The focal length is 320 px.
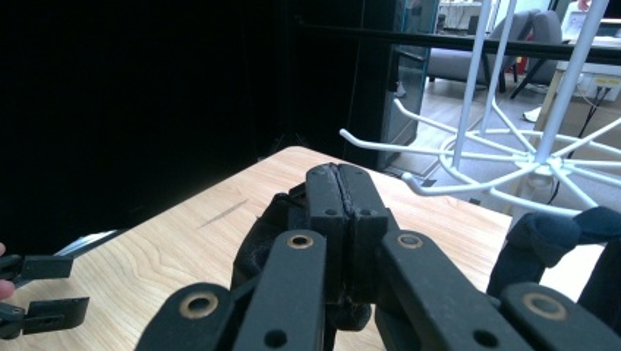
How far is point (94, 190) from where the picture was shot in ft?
3.26

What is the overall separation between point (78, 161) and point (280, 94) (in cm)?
83.8

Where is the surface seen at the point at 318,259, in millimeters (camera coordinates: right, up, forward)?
(2, -17, 65)

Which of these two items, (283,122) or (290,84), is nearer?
(290,84)

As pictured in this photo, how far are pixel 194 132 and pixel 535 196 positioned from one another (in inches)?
64.95

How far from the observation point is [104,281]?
354 millimetres

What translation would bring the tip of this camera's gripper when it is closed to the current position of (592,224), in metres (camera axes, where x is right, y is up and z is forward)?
(0.095, -0.012, 0.003)

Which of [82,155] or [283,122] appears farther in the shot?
[283,122]

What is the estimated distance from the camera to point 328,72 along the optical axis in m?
1.36

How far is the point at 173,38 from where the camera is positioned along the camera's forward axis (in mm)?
1040

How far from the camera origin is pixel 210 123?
126.8 cm

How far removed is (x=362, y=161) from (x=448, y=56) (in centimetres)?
185.8

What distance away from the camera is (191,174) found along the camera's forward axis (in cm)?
127.8

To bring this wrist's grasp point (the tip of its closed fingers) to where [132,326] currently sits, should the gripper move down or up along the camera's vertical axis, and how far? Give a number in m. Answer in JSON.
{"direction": "down", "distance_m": 0.141}

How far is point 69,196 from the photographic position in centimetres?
93.5

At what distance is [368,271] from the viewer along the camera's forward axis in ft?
0.27

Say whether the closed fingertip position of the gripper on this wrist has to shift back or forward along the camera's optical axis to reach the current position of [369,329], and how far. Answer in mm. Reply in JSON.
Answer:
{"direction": "forward", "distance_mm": 189}

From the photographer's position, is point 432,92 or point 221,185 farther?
point 432,92

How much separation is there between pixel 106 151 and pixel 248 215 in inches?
30.30

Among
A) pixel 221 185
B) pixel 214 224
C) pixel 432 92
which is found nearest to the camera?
pixel 214 224

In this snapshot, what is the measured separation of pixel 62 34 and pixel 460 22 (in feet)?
21.63

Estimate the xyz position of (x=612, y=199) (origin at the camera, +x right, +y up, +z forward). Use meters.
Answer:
(1.547, -0.125, 1.615)

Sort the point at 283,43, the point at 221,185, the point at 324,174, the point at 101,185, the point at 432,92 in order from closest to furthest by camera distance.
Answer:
the point at 324,174, the point at 221,185, the point at 101,185, the point at 283,43, the point at 432,92

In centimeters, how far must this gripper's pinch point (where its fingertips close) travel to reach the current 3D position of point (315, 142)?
146.9

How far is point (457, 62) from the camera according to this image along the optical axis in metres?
2.82

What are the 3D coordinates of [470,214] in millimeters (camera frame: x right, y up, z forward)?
(230, -56, 453)

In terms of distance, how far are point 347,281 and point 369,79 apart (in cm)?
136.3
